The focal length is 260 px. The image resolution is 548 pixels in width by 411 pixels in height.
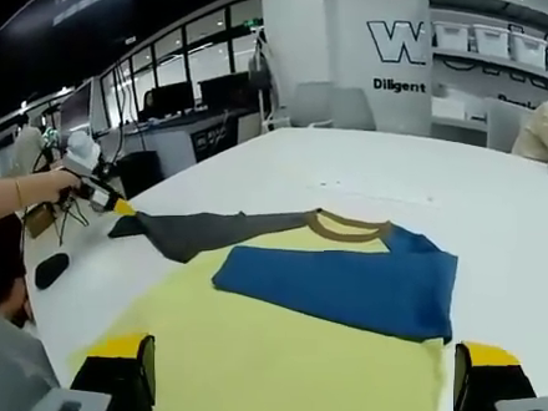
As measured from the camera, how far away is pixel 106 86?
494.1 centimetres

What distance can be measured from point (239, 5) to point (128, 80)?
3200 millimetres

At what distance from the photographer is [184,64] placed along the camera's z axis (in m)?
3.893

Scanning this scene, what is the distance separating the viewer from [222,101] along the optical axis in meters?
3.141

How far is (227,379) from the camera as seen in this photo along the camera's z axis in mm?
202

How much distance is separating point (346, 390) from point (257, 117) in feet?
8.817

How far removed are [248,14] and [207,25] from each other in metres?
0.773

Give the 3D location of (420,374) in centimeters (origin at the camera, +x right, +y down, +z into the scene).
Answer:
(12.8, 15.0, 17.1)

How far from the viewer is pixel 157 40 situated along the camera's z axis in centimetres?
392.4

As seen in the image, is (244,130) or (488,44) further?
(244,130)

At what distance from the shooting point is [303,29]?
2.136m

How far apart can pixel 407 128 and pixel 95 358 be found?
2766mm

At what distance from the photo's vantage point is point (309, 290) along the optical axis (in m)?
0.288

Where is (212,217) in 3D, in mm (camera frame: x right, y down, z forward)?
(-118, 22, 492)

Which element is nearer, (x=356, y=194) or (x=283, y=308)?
(x=283, y=308)

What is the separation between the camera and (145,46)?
4.112 m

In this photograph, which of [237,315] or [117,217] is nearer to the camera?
[237,315]

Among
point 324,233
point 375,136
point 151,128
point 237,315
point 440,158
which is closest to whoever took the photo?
point 237,315

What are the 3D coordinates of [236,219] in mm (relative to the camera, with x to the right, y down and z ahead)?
(-68, 25, 466)

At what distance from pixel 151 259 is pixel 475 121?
2.165 metres

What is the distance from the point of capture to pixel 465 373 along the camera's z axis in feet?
0.203

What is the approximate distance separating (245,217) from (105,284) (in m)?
0.276

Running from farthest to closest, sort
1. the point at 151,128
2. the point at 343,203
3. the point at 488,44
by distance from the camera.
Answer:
the point at 151,128, the point at 488,44, the point at 343,203
